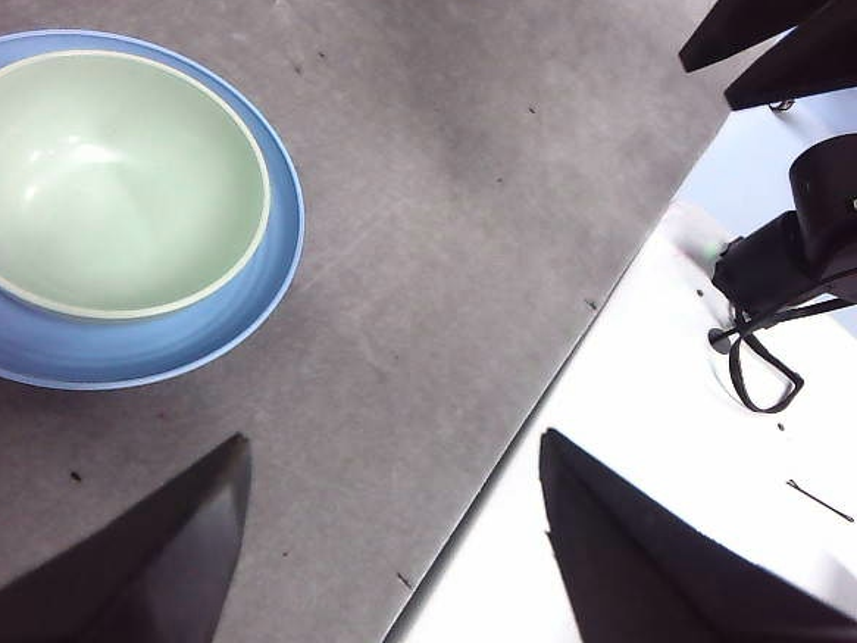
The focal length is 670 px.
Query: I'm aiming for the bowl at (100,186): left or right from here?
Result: left
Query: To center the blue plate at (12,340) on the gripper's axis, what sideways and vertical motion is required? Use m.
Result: left by 0.152, down by 0.039
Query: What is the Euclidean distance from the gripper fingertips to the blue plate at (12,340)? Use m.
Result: 0.206
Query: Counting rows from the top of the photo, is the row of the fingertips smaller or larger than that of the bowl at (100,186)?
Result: larger
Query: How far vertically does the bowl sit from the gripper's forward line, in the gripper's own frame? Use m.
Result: up by 0.002
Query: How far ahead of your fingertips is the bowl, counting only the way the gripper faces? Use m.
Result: 0.229
